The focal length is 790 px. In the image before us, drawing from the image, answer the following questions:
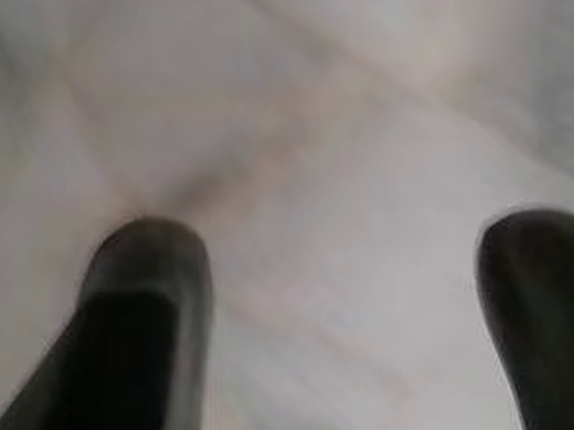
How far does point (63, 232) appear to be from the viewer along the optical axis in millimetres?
630

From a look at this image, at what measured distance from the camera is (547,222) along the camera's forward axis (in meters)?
0.096

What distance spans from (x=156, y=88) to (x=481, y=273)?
0.573m

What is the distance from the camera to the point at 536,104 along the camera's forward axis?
713 millimetres

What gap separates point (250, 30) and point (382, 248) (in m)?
0.216

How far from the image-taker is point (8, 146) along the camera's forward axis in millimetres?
626

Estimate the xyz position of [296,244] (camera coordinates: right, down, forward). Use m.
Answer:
(0.008, 0.025, 0.663)

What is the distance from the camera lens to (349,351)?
666mm

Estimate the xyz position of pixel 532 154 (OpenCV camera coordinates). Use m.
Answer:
(0.214, -0.053, 0.707)

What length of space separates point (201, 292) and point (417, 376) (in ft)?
1.997

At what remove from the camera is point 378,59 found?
2.251ft

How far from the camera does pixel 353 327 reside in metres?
0.668

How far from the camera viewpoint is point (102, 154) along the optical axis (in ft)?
2.096

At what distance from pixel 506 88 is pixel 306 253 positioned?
9.16 inches

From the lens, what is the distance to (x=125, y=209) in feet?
2.098

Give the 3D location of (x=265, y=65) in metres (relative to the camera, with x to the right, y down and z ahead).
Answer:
(-0.018, -0.127, 0.667)
